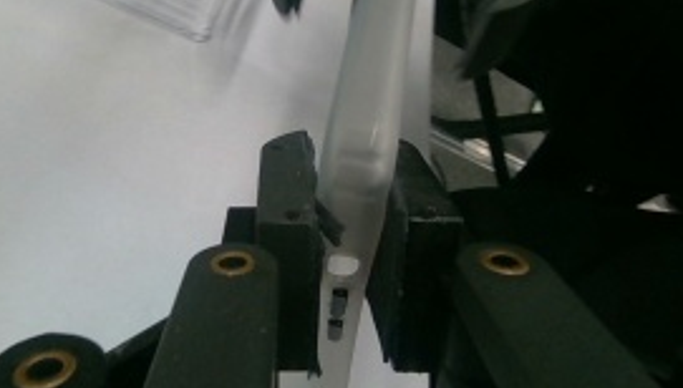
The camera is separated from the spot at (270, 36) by 34.3 centimeters.
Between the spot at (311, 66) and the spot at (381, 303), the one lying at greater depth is the spot at (311, 66).
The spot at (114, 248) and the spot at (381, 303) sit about 16.8 centimeters from each other.
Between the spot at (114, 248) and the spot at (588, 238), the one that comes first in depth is the spot at (114, 248).
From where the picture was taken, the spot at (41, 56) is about 25.2 centimeters away.
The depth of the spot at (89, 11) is 28.0 centimeters.
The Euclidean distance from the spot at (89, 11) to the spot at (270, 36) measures 11.1 centimeters.
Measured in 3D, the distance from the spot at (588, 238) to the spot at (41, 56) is 32.8 centimeters.
